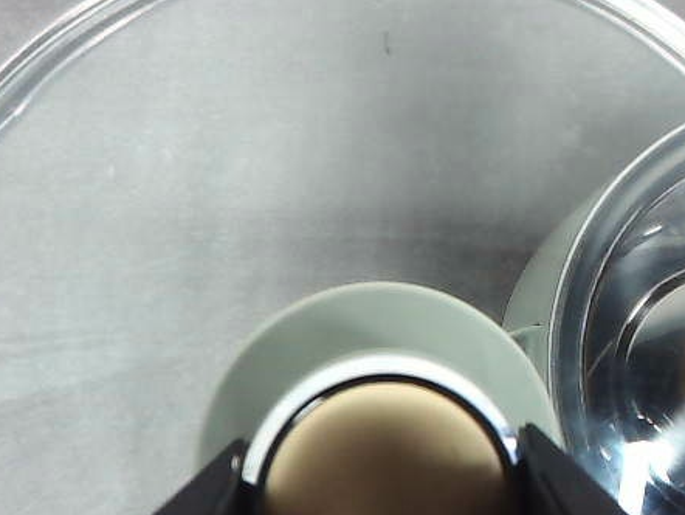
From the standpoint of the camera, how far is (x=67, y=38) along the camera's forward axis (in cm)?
15.6

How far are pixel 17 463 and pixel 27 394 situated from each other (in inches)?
1.52

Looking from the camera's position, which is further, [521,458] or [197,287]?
[197,287]

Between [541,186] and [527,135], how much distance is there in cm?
3.5

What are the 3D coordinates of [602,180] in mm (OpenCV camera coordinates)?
(161, -48, 429)

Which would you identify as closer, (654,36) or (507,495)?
(507,495)

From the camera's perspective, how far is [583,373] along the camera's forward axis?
273 millimetres

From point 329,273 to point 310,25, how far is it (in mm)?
168

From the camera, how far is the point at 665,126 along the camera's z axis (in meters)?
0.43

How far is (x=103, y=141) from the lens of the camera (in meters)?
0.47

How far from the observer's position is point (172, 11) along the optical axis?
486 mm

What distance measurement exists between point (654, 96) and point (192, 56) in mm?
298

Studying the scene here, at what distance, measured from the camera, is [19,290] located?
0.44 meters

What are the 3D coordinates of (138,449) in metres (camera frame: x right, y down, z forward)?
(-0.117, 0.110, 0.413)

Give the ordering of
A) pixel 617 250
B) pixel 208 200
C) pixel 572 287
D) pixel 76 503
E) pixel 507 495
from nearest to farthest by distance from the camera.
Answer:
pixel 507 495, pixel 572 287, pixel 617 250, pixel 76 503, pixel 208 200

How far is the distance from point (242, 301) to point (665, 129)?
285 millimetres

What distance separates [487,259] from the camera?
16.57 inches

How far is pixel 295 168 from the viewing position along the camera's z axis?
448mm

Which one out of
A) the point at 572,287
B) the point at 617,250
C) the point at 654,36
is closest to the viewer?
the point at 654,36

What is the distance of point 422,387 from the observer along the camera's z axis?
94 millimetres

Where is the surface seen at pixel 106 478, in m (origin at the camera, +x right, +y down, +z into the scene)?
(-0.134, 0.126, 0.411)

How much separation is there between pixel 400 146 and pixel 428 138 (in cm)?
1.8
